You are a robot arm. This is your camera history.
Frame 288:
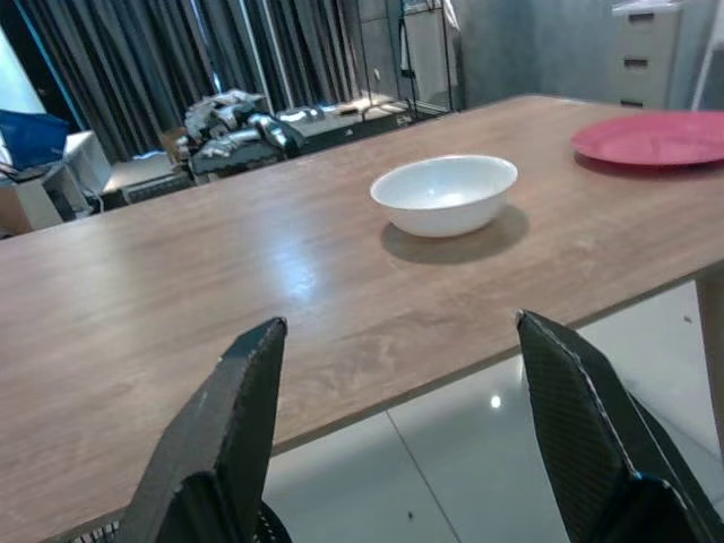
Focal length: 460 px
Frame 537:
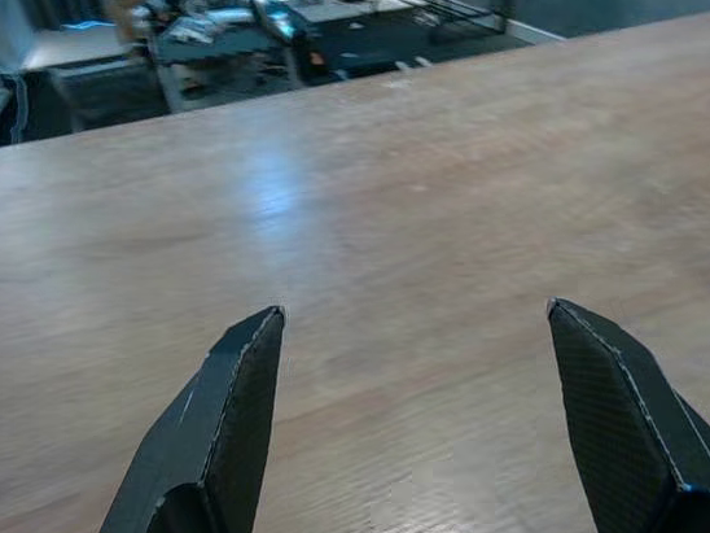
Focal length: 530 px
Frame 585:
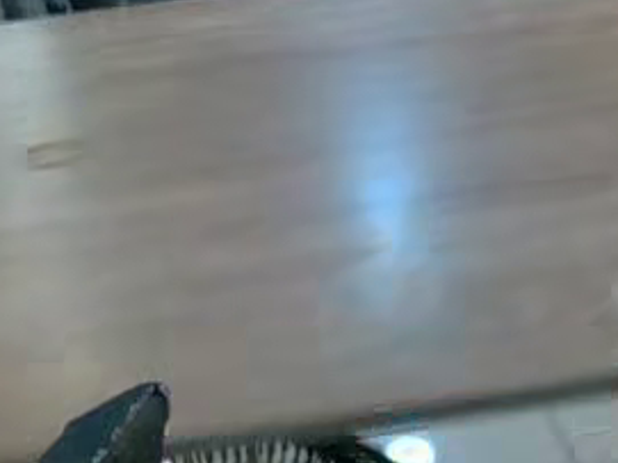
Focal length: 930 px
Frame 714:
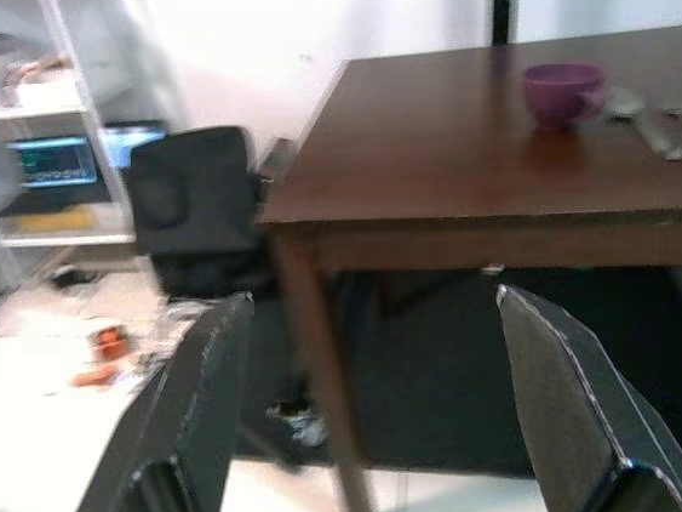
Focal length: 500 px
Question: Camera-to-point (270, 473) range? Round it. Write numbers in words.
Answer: ninety-four centimetres

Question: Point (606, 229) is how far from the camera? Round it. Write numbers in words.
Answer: forty-two centimetres

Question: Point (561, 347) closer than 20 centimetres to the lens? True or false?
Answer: true

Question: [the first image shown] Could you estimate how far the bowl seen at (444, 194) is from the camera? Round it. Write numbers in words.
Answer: fifty-one centimetres

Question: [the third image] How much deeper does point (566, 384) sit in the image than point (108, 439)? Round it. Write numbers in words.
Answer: twenty centimetres

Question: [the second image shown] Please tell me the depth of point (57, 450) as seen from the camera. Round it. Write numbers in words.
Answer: twenty-one centimetres

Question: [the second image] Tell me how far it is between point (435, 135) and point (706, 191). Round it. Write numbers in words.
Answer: nineteen centimetres

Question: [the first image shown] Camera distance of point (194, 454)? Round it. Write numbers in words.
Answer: seven centimetres

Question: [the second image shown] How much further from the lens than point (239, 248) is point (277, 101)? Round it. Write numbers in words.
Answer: twenty centimetres

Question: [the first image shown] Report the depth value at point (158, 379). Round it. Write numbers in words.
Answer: thirty-three centimetres

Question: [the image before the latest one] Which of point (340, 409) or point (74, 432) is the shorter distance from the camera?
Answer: point (74, 432)

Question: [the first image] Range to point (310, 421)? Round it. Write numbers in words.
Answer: twenty-six centimetres

